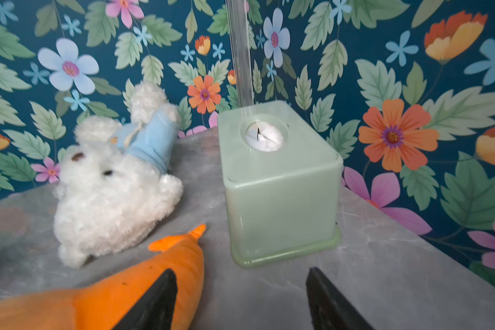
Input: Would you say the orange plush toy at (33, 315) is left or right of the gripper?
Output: Left
